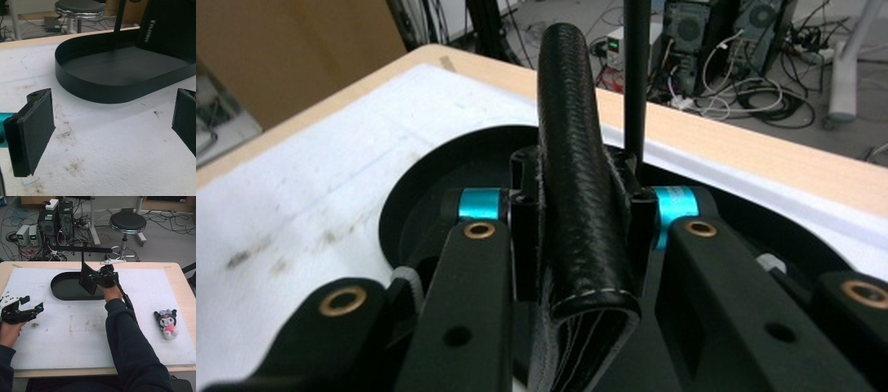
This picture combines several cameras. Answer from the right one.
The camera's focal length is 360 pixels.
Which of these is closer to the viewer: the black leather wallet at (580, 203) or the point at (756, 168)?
the black leather wallet at (580, 203)

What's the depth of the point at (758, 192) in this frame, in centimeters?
about 24.9 cm

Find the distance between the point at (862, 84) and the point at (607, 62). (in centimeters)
about 97.4 cm

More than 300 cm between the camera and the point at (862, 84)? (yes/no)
no

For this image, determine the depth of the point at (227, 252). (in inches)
about 11.2 in

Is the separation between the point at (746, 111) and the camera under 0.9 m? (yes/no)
no

